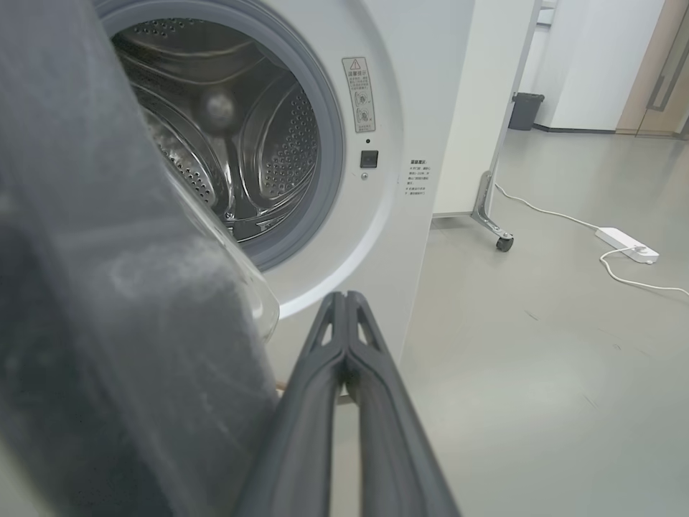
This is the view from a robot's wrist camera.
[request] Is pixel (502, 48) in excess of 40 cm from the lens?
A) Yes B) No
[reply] A)
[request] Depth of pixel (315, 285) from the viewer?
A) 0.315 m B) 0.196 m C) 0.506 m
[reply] C)
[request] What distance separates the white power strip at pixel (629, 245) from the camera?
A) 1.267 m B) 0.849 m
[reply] A)
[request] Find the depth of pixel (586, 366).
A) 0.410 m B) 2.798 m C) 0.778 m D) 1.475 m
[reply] C)
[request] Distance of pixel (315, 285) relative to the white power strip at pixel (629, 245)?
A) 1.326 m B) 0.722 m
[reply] A)
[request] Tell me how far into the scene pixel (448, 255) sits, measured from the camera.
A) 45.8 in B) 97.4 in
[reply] A)
